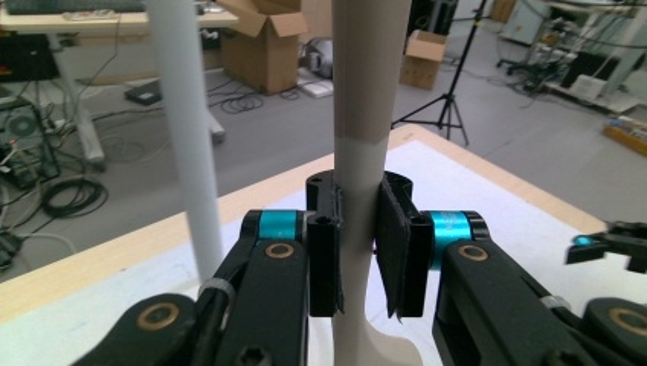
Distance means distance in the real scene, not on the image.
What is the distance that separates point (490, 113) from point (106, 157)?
2694mm

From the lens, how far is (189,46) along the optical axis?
15.9 centimetres

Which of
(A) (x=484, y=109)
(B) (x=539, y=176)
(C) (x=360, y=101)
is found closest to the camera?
(C) (x=360, y=101)

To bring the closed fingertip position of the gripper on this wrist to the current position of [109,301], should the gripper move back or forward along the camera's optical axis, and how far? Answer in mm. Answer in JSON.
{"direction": "forward", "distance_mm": 249}

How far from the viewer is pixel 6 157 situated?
1228 mm

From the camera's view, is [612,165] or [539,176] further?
[612,165]

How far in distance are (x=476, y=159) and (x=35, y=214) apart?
156.3cm

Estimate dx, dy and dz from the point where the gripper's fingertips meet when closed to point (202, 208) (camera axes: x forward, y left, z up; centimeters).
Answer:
(9.1, 8.5, -0.8)

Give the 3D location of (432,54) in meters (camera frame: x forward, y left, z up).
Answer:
(2.684, -0.885, 1.049)

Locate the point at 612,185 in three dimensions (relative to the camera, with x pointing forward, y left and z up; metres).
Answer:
(2.034, -1.789, -0.014)

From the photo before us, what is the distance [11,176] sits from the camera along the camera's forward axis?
1316mm

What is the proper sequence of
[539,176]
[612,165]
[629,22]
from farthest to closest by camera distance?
[629,22]
[612,165]
[539,176]

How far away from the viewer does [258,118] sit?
2.104 metres

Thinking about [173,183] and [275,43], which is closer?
[173,183]

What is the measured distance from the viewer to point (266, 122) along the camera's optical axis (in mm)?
2070

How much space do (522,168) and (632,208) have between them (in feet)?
1.934

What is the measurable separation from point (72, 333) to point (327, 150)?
64.66 inches

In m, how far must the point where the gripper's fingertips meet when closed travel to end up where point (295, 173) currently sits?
0.495

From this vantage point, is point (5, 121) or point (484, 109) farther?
point (484, 109)

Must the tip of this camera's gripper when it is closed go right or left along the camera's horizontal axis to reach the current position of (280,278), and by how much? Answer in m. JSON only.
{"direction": "left", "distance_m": 0.018}

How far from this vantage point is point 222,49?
2.495 m

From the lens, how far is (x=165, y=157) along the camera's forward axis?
65.15 inches

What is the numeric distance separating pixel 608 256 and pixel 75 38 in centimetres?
201.0

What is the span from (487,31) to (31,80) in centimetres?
543.6

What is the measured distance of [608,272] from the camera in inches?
19.25

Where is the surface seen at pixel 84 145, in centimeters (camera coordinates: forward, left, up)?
(154.2, 112.2, 17.6)

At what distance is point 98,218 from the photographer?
129.3cm
